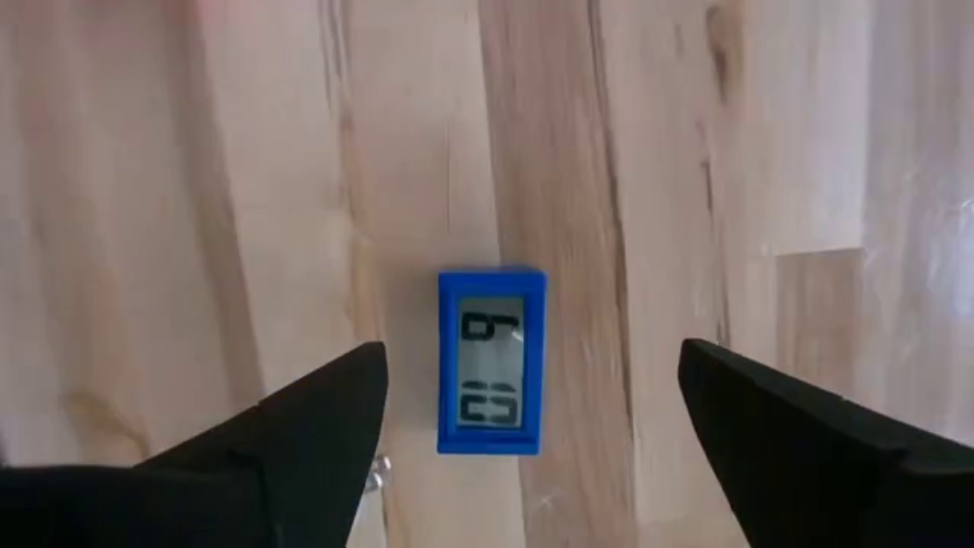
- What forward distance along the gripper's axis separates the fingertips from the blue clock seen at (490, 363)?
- 0.051 meters
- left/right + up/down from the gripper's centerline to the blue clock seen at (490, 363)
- 0.013 meters to the left and 0.032 meters down
